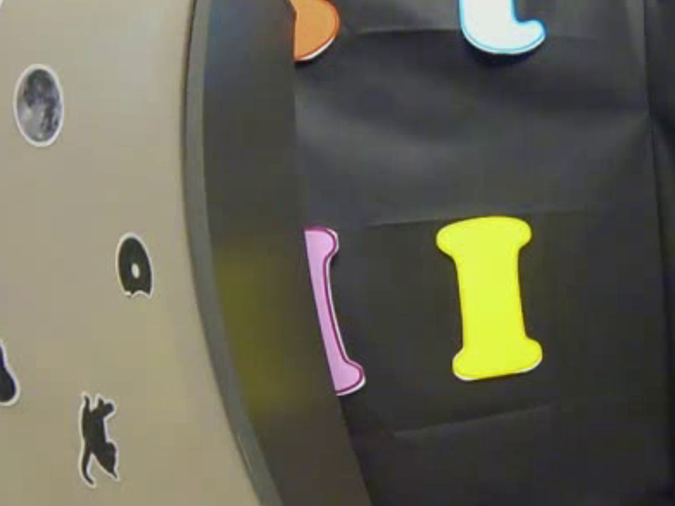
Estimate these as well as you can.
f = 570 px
Determine the distance from the spot at x=159, y=52 to the spot at x=358, y=432. In centimetres, please.
Approximately 75.8 cm.
Would you say the spot at x=606, y=334 sits under 42 cm away from the camera?
No.
What's the spatial distance between the spot at x=606, y=334 and the spot at x=144, y=294 in centimetres?
Approximately 80.5 cm.
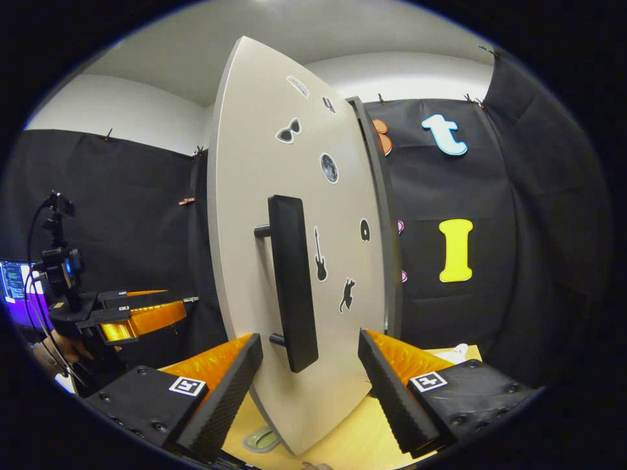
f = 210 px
Determine the distance from the spot at x=148, y=235 to the spot at x=200, y=220. In centimetres, please.
Approximately 38.9 cm.
Would you say the spot at x=148, y=235 sits under 46 cm away from the camera?
No.
What's the spatial distance between the spot at x=471, y=202 and the spot at x=420, y=140 in centimetres?
Approximately 40.8 cm.
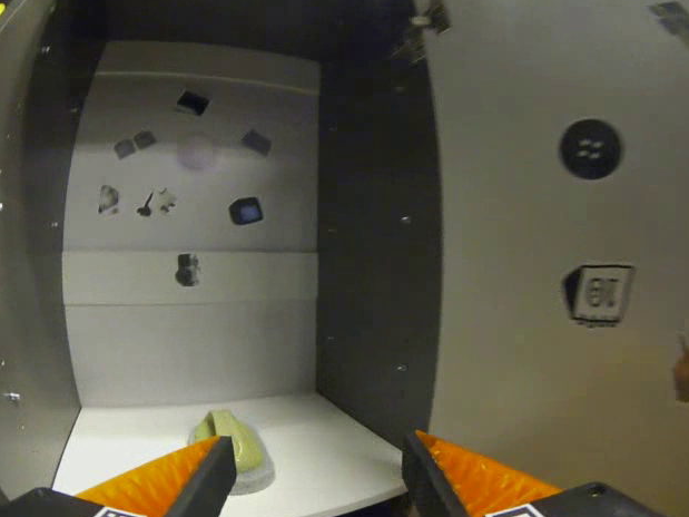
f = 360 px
Determine the distance from the spot at x=51, y=166 to the spot at x=456, y=353. In centimetres, please.
Approximately 45.9 cm.
Would you say the spot at x=456, y=353 sits under 10 cm away from the camera?
No.
What's the spatial distance between the spot at x=571, y=310 and the spot at x=367, y=172 in centimetres?
Approximately 28.5 cm.
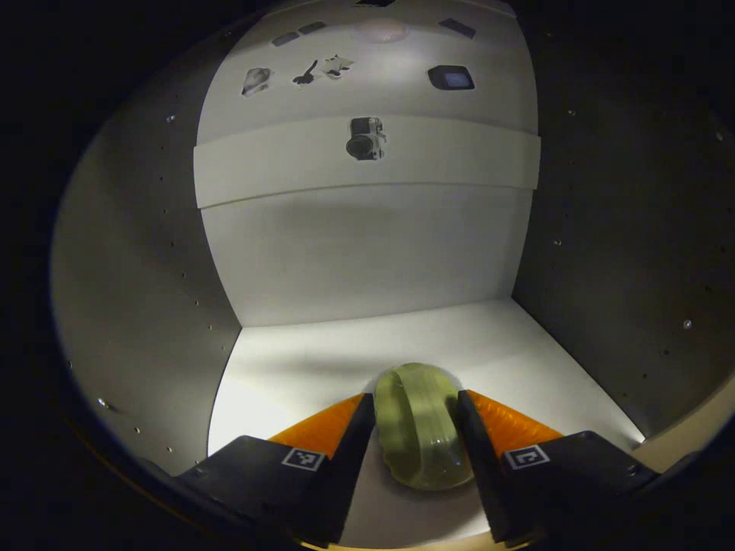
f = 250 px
Determine the distance from the spot at x=269, y=236 to the spot at x=407, y=153. In centimetres, please.
Approximately 15.5 cm.
Would you say the spot at x=269, y=236 sits under 10 cm away from the camera?
No.
What's the spatial distance between the spot at x=391, y=415 and the spot at x=475, y=140 in centimetres?
Approximately 26.7 cm.
